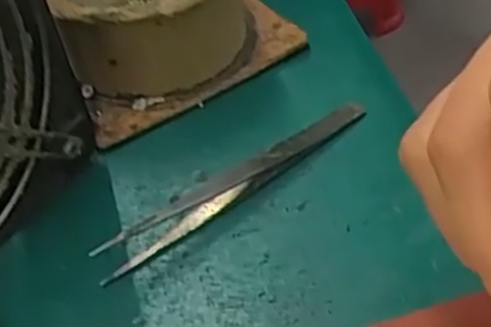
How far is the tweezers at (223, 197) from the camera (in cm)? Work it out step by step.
Opposite edges: (100, 283), (366, 112)
Real span across the view ≈ 12.1 cm
Apparent span = √((366 − 100)² + (283 − 112)²) = 316 px
Focal length ≈ 740 px
Depth = focal length × real span / apparent span = 740 × 12.1 / 316 = 28.3 cm
